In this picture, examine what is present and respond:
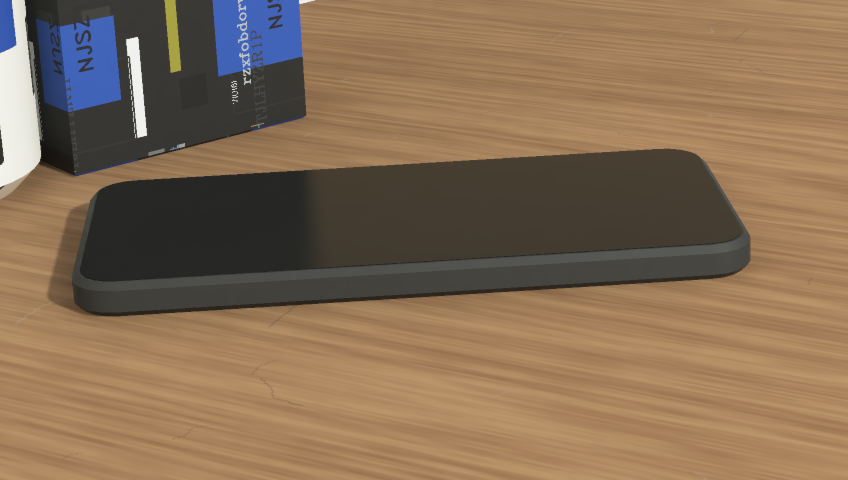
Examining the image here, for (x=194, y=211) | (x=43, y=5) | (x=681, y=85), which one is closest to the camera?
(x=194, y=211)

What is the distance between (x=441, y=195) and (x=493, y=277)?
0.152 feet

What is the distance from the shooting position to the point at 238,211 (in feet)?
1.69

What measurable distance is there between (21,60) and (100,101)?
2.8 centimetres

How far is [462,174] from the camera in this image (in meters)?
0.53

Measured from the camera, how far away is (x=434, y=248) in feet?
1.59

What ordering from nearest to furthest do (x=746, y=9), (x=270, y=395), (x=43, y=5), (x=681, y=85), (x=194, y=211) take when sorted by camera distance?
(x=270, y=395) < (x=194, y=211) < (x=43, y=5) < (x=681, y=85) < (x=746, y=9)

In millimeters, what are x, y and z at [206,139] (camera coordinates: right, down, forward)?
(-59, -27, 593)

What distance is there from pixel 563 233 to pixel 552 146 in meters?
0.09

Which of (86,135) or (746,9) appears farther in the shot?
(746,9)

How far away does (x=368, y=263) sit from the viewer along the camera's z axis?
479 mm

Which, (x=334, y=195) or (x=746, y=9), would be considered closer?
(x=334, y=195)

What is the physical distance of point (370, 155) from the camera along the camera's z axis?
1.897 feet

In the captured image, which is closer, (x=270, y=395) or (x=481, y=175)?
(x=270, y=395)

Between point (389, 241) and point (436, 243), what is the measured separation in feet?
0.04

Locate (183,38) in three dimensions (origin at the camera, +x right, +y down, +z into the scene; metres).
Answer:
(-0.064, -0.053, 0.581)

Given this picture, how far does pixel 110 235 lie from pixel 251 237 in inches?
1.31

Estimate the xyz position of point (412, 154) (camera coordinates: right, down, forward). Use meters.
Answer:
(-0.003, -0.023, 0.577)

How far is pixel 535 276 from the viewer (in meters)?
0.48

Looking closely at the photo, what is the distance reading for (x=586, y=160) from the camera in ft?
1.77

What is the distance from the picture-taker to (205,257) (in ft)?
1.60

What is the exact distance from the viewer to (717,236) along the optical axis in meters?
0.48
